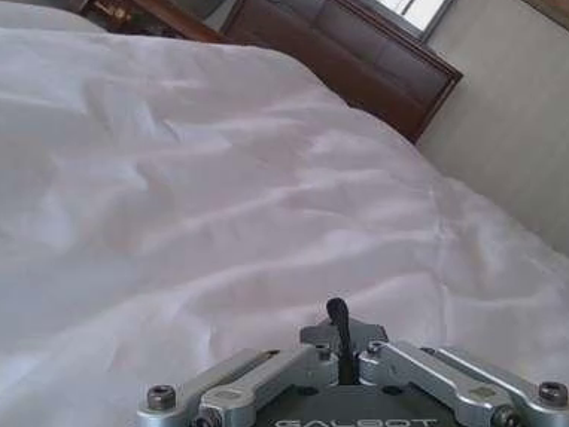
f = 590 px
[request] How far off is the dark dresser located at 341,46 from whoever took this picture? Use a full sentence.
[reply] In this image, the depth of the dark dresser located at 341,46 is roughly 2.88 m.
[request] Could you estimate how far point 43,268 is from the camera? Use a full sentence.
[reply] The estimated depth of point 43,268 from the camera is 0.29 m.
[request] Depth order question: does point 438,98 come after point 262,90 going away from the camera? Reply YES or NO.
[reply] YES
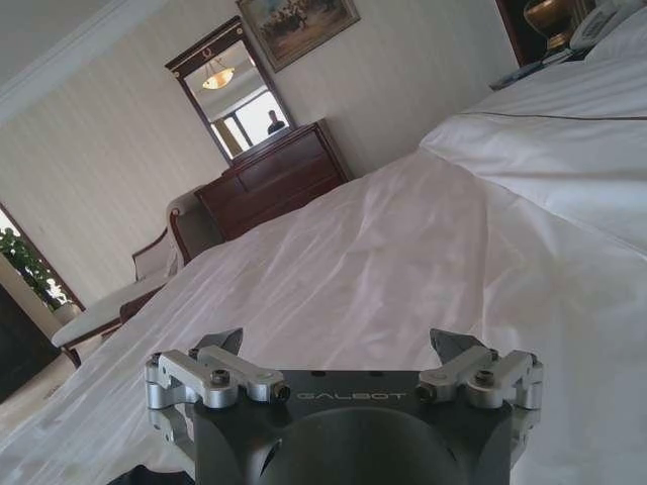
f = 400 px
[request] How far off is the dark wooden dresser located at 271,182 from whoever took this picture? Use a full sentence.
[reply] In this image, the depth of the dark wooden dresser located at 271,182 is roughly 3.13 m.
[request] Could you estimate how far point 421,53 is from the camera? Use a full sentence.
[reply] The estimated depth of point 421,53 from the camera is 3.11 m.
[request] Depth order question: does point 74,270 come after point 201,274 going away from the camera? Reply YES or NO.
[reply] YES
